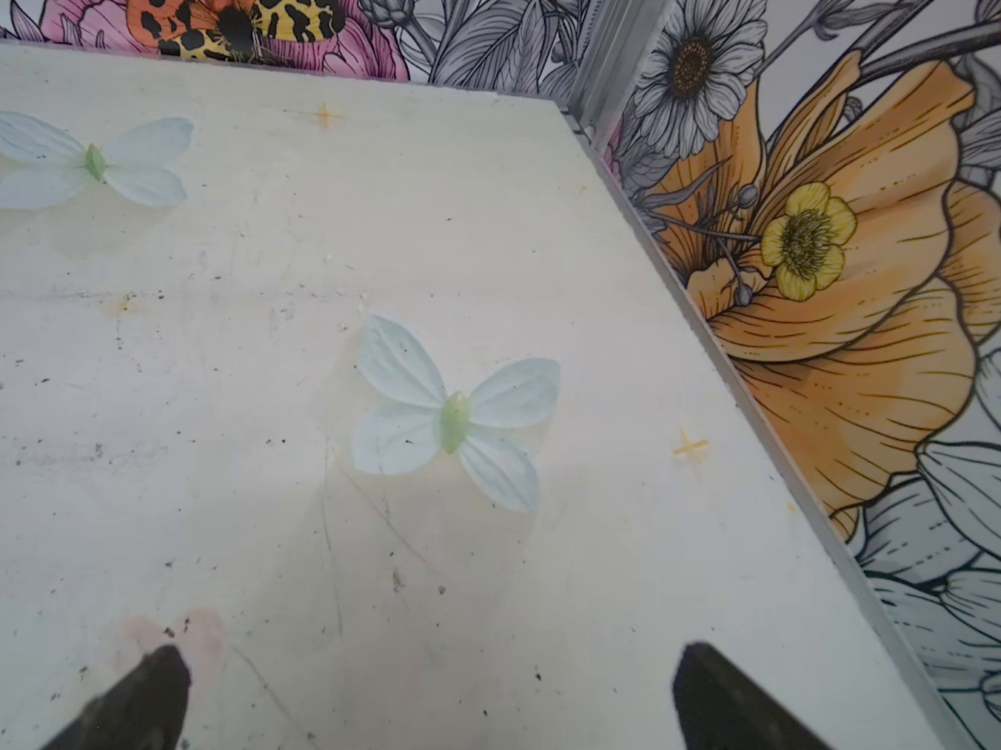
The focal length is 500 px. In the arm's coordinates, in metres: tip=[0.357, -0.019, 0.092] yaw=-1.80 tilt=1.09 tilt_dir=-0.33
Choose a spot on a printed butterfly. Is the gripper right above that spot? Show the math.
Printed butterfly: pixel (434, 422)
Where the gripper would land: (379, 709)
Gap right in the image: about 0.020 m
Gap up in the image: about 0.107 m
Image right, in the arm's axes = (cos(yaw), sin(yaw)) = (cos(-1.80), sin(-1.80)) = (-0.227, -0.974)
Image up, in the arm's axes = (-sin(yaw), cos(yaw)) = (0.974, -0.227)
Move = gap right * image right + gap up * image up = 0.020 * (-0.227, -0.974) + 0.107 * (0.974, -0.227) = (0.100, -0.044) m
Goal = tip + move = (0.357, -0.019) + (0.100, -0.044) = (0.457, -0.063) m
Length of the move = sqrt(0.100^2 + (-0.044)^2) = 0.109 m
Lined up (within 0.02 m)? 0.109 >= 0.02, so no
